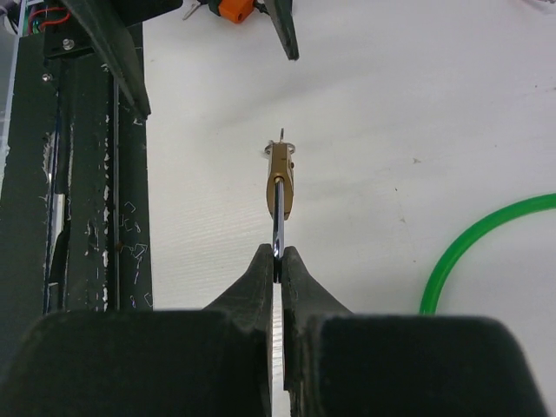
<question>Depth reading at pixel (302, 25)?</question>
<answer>Relative to the camera, pixel (302, 25) sits at a depth of 392mm.</answer>
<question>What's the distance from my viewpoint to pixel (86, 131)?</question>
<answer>From the viewpoint of this photo, pixel (86, 131) is 382mm away.</answer>
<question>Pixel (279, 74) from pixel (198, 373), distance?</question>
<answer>Between pixel (279, 74) and pixel (198, 373), the distance is 381mm.</answer>
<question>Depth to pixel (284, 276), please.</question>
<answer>The scene depth at pixel (284, 276) is 107mm.</answer>
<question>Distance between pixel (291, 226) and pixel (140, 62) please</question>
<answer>Between pixel (291, 226) and pixel (140, 62), the distance is 279mm.</answer>
